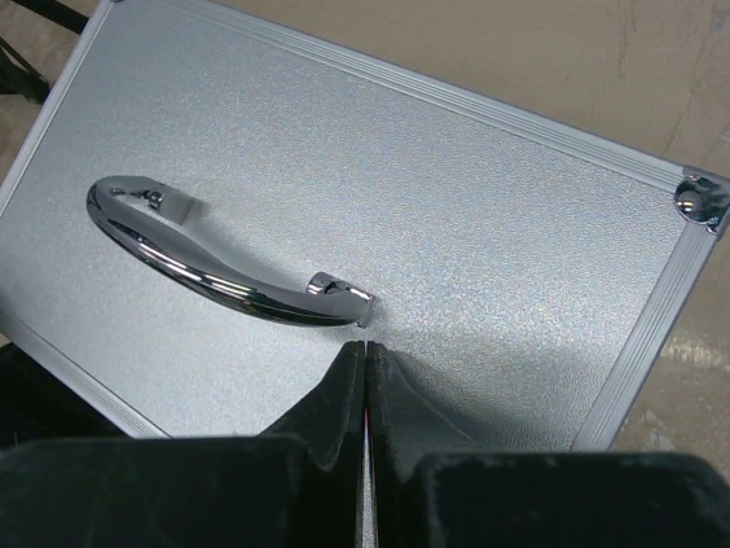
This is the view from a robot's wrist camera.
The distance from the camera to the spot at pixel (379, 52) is 35.6 cm.
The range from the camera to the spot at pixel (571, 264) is 13.3 cm.
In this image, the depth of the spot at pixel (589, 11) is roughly 31.7 cm.
